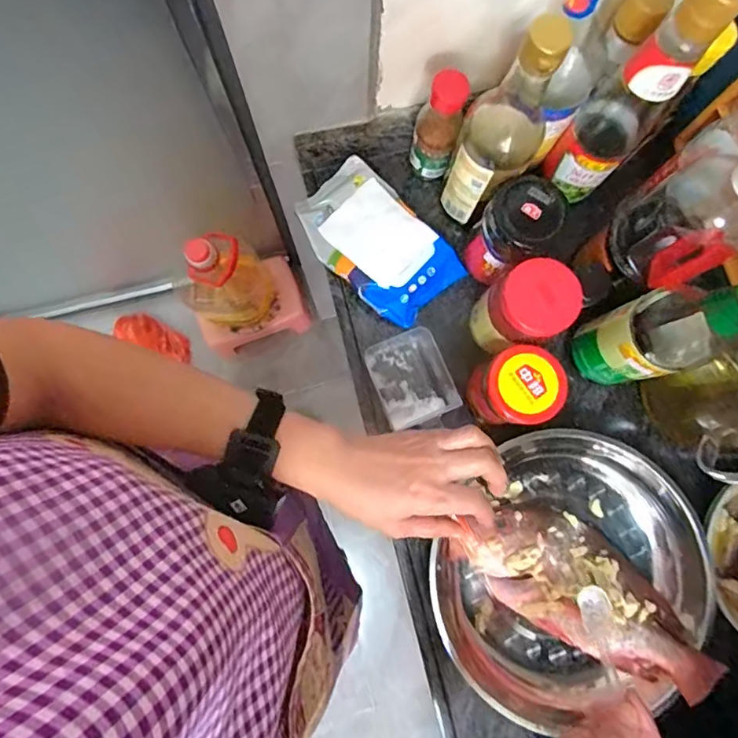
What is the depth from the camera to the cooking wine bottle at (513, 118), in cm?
43.1
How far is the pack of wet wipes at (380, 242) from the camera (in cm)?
53.9
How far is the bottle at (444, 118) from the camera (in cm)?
50.4
